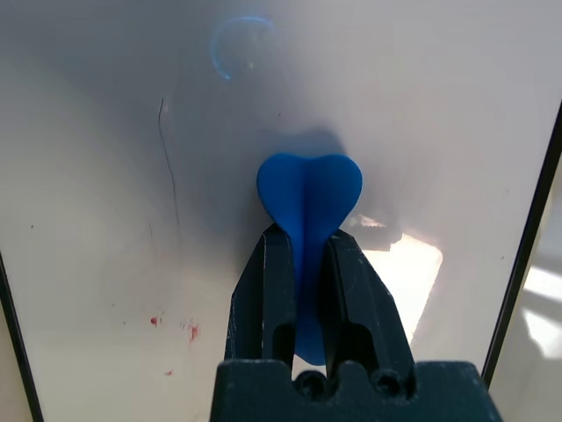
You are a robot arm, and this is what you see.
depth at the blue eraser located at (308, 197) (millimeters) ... 110
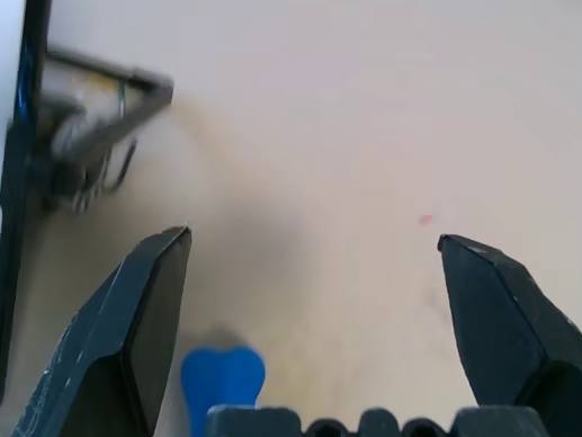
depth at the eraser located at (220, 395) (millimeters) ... 150
